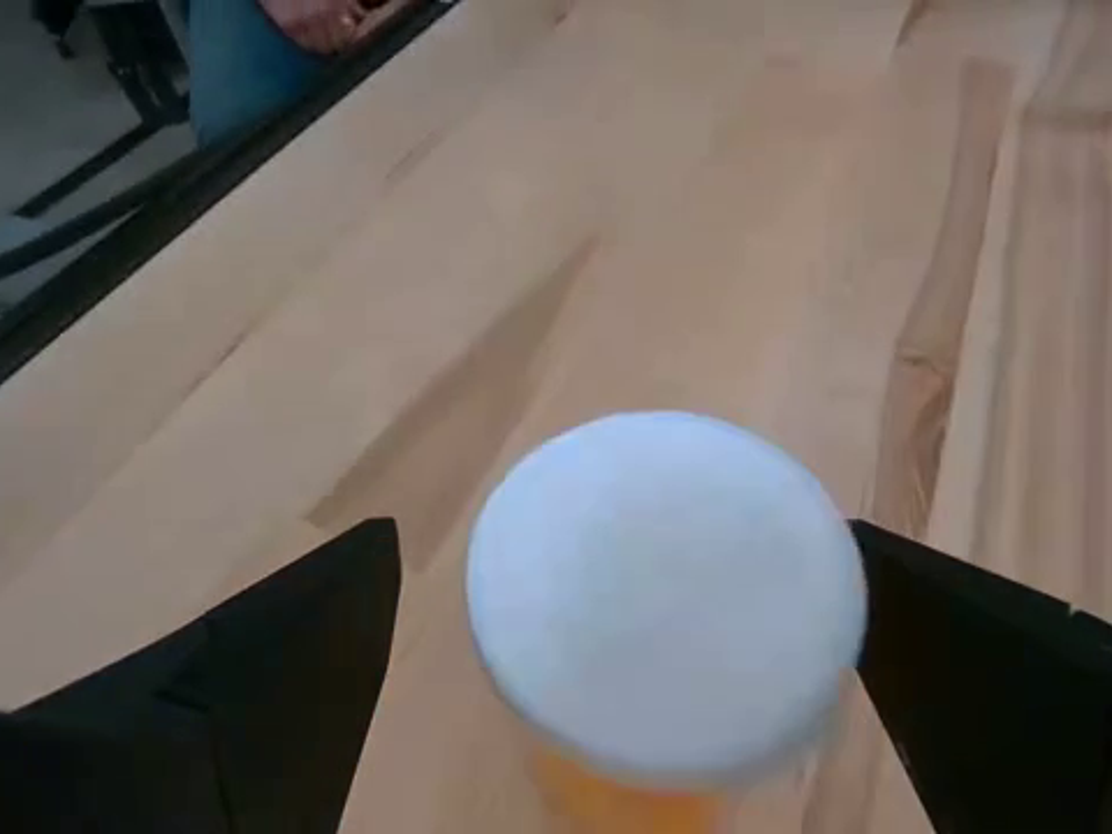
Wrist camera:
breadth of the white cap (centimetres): 4.5
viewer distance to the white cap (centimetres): 8.5
